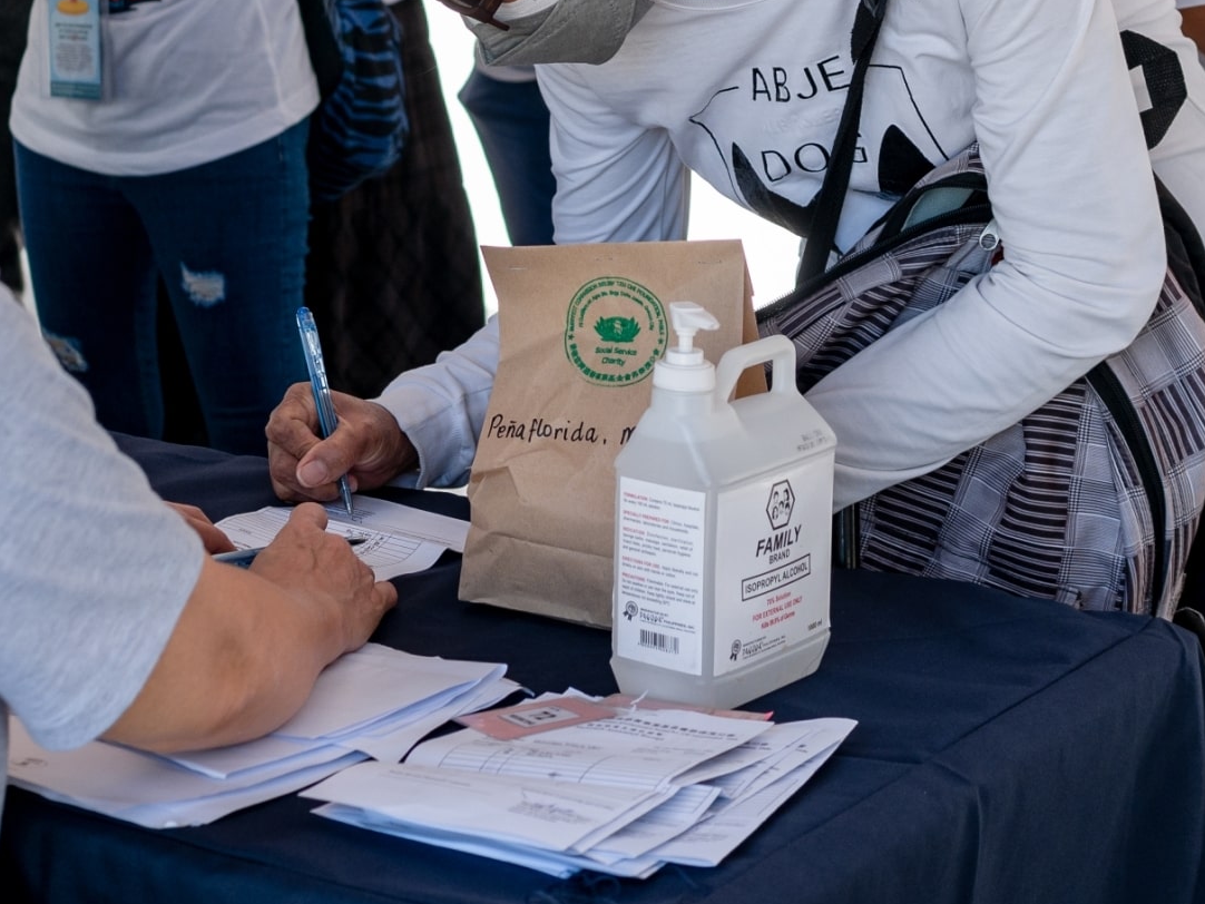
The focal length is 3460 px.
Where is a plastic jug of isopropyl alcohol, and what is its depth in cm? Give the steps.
Position in the image: (724, 528)
Edges: (711, 313), (715, 706)
Apparent size = sqrt((715 - 711)^2 + (706 - 313)^2) = 393 px
Real size ≈ 23.6 cm
Distance from the camera = focal length * real size / apparent size = 3460 * 23.6 / 393 = 207.8 cm
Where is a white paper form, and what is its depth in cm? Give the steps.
Position in the image: (487, 804)
Edges: (309, 791), (660, 804)
Apparent size = sqrt((660 - 309)^2 + (804 - 791)^2) = 351 px
Real size ≈ 19.8 cm
Distance from the camera = focal length * real size / apparent size = 3460 * 19.8 / 351 = 195.2 cm
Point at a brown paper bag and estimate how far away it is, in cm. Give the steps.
Position in the image: (578, 409)
Edges: (500, 606), (637, 245)
Apparent size = sqrt((637 - 500)^2 + (606 - 245)^2) = 386 px
Real size ≈ 25.3 cm
Distance from the camera = focal length * real size / apparent size = 3460 * 25.3 / 386 = 226.8 cm
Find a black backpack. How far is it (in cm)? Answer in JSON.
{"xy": [952, 247], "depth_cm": 244.2}
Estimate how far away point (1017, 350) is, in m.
2.36
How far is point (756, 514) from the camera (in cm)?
208.1
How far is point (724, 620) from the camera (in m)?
2.06
